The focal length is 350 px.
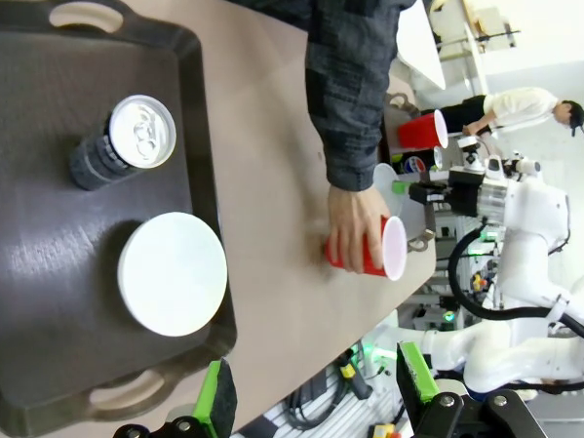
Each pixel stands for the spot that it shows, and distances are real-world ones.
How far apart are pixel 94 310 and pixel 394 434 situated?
105.2 centimetres

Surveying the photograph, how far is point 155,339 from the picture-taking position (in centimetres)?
36.0

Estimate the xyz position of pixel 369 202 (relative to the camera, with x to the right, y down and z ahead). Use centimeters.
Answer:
(11.3, -2.5, 51.0)

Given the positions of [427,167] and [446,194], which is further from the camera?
[427,167]

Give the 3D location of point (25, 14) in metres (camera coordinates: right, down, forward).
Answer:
(-0.256, -0.201, 0.228)

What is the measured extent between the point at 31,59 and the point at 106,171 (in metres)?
0.155

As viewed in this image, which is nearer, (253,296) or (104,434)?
(104,434)

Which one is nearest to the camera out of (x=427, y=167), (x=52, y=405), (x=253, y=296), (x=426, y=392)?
(x=426, y=392)

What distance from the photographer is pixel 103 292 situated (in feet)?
1.033

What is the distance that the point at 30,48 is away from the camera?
244 millimetres

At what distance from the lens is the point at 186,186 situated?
40.5 cm

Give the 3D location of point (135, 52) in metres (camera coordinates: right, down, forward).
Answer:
(-0.178, -0.192, 0.346)

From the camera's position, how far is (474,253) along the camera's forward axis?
2.108m

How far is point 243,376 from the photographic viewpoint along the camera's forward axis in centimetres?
45.0

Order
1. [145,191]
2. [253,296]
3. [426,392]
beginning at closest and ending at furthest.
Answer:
[426,392] → [145,191] → [253,296]

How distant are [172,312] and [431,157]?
2.389 feet

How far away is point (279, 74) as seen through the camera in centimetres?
54.9

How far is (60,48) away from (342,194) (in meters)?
0.418

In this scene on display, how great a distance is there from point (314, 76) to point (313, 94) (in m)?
0.024

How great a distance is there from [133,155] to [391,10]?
0.366 m

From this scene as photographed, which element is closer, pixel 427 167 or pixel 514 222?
pixel 514 222

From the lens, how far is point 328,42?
1.343ft

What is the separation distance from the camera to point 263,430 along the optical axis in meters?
0.644
